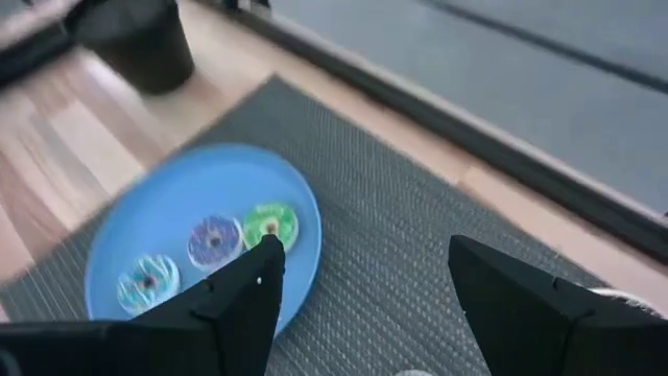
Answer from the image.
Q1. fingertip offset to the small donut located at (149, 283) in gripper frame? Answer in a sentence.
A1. The arm brings its fingertips to the small donut located at (149, 283) by translating the gripper 16.7 centimetres to the left, 11.4 centimetres down and 14.1 centimetres forward.

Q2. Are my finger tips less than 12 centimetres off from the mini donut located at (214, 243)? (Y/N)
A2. N.

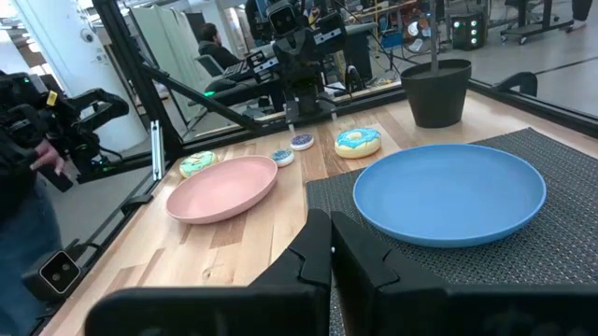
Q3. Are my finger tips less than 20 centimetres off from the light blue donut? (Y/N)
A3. N.

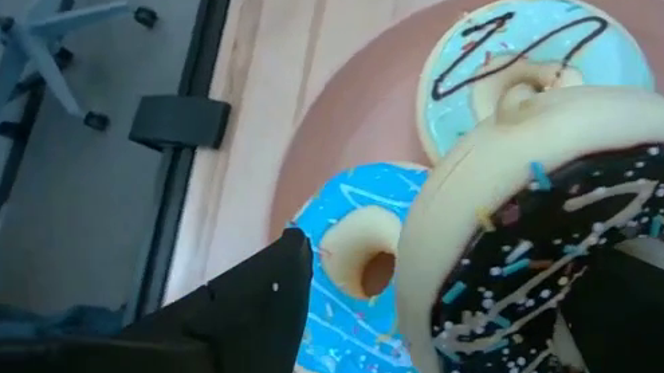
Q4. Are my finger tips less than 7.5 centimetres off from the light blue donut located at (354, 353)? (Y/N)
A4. Y.

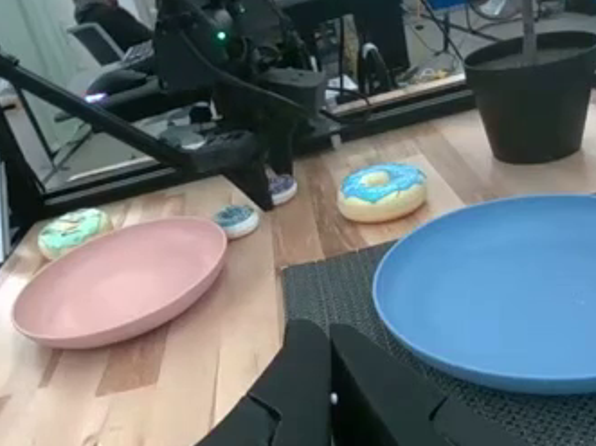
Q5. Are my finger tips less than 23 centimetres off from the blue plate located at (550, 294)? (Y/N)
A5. N.

